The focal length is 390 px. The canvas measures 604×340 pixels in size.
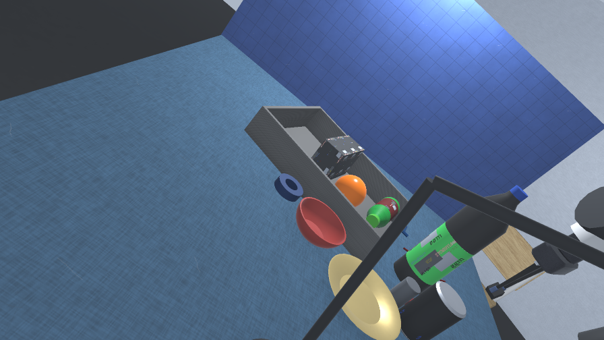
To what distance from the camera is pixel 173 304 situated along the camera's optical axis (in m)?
0.467

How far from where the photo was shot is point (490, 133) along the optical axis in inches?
49.88

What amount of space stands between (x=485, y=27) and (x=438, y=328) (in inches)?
34.61

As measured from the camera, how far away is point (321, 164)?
0.931m

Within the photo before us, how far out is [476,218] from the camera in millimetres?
776

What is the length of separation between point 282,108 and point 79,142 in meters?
0.473

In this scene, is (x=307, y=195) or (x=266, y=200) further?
(x=307, y=195)

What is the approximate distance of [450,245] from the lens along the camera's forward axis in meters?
0.804

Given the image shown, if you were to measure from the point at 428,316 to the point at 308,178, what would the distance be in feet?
1.151

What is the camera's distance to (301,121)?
1.092 m

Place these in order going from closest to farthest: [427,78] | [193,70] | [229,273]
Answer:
[229,273]
[193,70]
[427,78]

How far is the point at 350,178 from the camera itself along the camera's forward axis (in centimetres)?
89.9

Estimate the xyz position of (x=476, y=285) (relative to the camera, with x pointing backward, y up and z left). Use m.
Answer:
(-1.144, -0.339, -0.513)

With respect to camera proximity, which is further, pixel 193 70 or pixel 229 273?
pixel 193 70

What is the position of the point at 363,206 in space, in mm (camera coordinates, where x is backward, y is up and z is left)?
(-1009, -95, -158)

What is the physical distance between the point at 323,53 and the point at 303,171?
0.566 m

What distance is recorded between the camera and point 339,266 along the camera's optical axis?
0.730 metres
